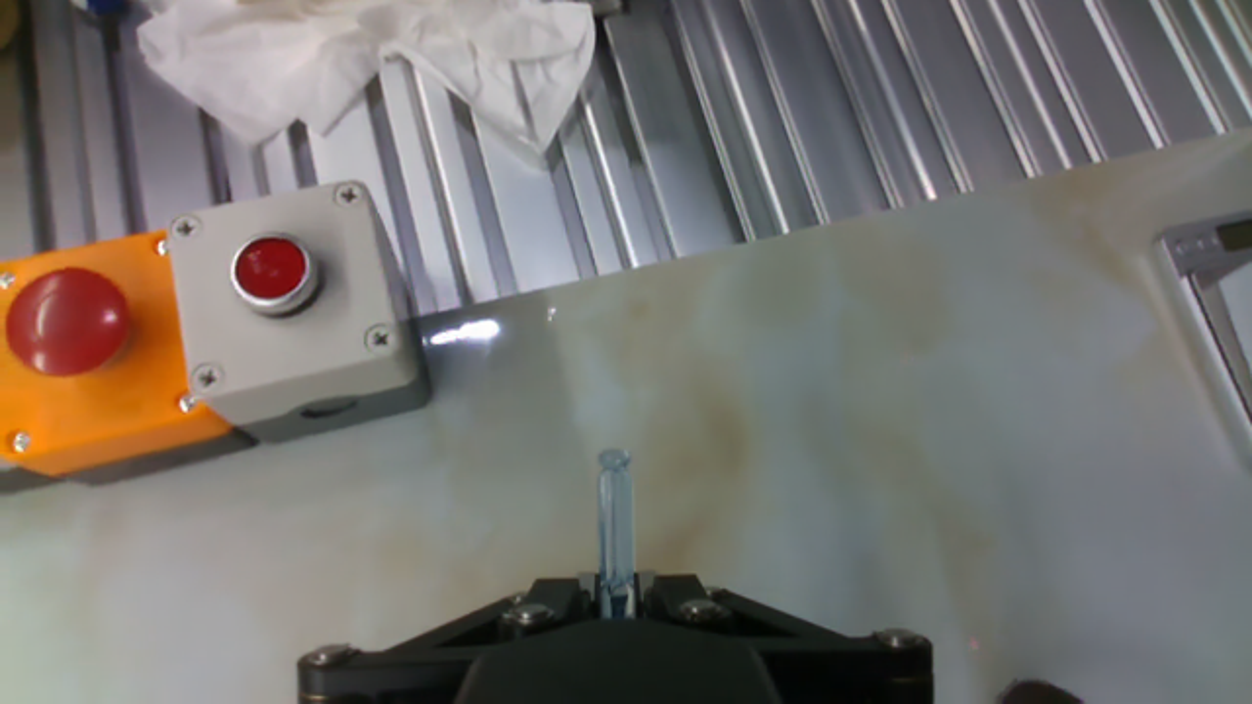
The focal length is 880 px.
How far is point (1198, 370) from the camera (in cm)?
43.9
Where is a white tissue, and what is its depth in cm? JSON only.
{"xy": [270, 61], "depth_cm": 43.8}
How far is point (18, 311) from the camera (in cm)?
30.9
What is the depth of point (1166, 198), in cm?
46.6
